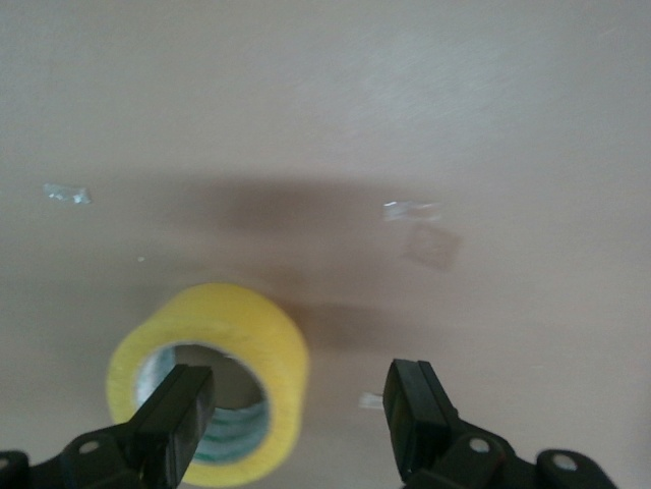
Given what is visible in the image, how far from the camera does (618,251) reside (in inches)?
9.10

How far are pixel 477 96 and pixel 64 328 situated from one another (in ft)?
0.98

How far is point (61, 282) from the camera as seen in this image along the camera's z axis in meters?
0.26

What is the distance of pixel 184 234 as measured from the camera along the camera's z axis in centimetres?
24.3

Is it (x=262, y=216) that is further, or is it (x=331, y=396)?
(x=331, y=396)

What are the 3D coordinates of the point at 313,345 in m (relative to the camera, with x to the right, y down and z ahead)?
(-0.009, 0.065, 0.257)

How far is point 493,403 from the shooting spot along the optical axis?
0.854 feet

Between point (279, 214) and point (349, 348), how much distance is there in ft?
0.32

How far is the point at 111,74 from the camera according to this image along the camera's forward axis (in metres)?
0.22

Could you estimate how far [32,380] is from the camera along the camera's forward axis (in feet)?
0.90

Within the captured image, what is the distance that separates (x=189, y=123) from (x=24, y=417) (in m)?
0.25

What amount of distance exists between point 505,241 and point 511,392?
0.338 ft

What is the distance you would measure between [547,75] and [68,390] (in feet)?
1.20

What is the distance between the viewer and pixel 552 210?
0.23 metres

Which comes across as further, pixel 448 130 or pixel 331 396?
pixel 331 396

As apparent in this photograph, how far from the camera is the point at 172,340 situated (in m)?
0.20

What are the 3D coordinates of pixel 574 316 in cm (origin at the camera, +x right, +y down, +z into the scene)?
(15.3, 4.4, 24.2)

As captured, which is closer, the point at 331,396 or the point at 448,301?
the point at 448,301

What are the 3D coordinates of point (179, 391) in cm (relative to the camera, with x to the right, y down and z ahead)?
(-5.3, 5.2, 13.9)

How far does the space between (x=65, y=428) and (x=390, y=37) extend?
340 millimetres

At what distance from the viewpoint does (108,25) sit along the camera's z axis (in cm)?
21.5
